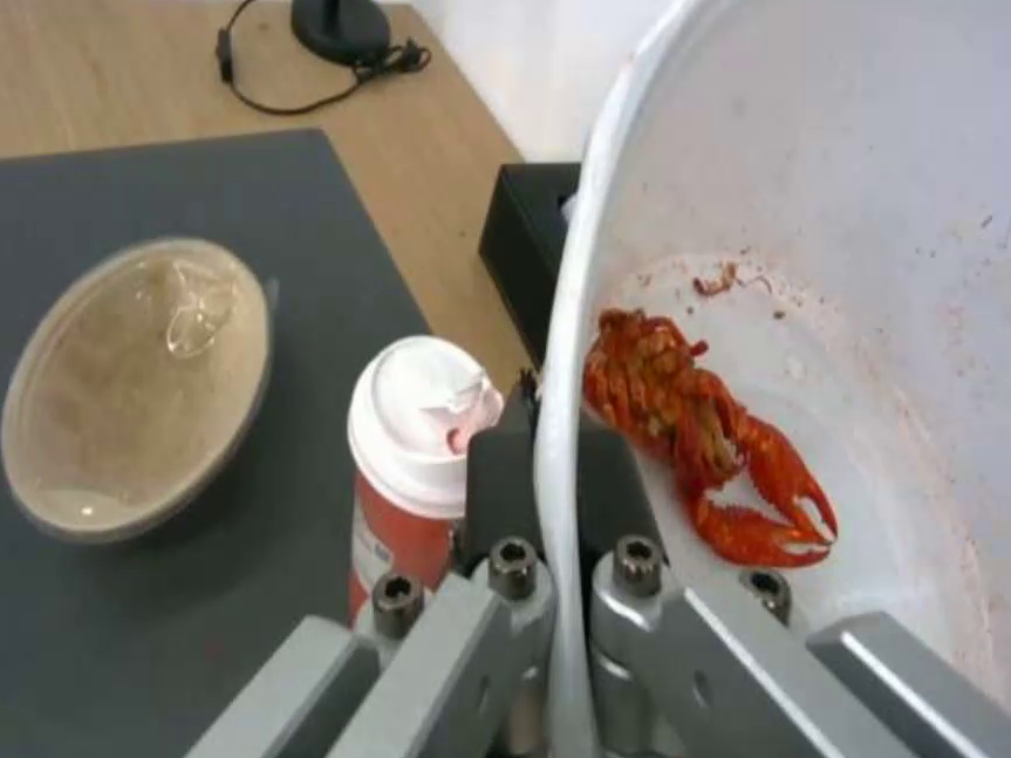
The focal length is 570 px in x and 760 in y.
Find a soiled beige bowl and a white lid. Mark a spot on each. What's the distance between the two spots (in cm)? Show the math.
Soiled beige bowl: at (136, 386), depth ≈ 44.8 cm
White lid: at (425, 395), depth ≈ 31.0 cm
Offset across the image ≈ 24.7 cm
Depth offset = 44.8 − 31.0 = 13.8 cm
Total distance = √(offset across the image² + depth offset²) = √(24.7² + 13.8²) = 28.3 cm
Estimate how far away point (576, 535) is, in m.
0.102
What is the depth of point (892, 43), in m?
0.163
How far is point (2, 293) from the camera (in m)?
0.484
